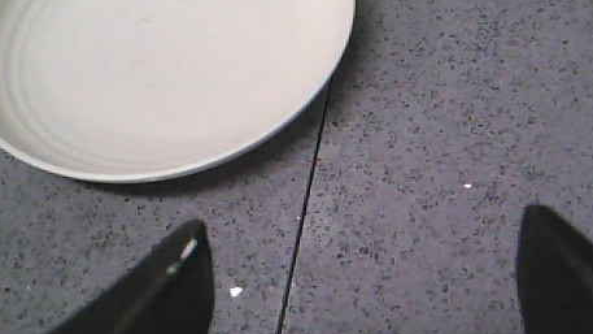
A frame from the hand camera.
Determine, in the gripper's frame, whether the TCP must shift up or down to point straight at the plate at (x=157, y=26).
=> down
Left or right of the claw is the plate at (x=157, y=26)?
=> left
